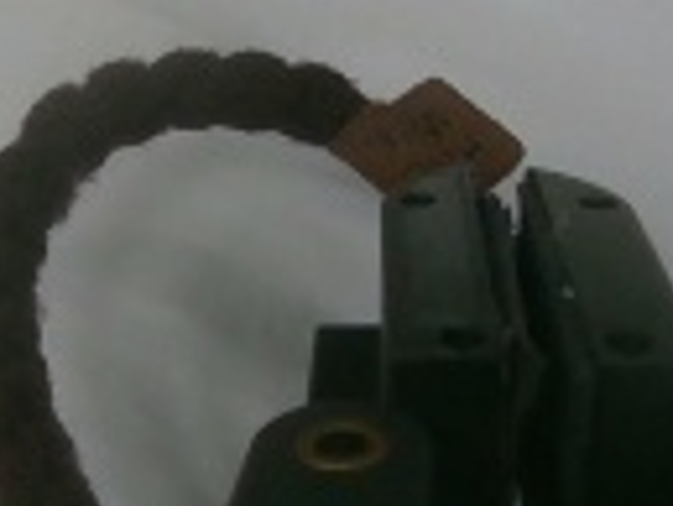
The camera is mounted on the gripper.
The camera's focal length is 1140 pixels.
Pixel (33, 326) is at a depth of 9 cm.
In this image, the depth of pixel (373, 477) is roughly 7 cm.
Between pixel (461, 106) and pixel (232, 226), the one that comes first in depth is pixel (461, 106).
The distance between the lens and pixel (529, 23) is 16 cm.
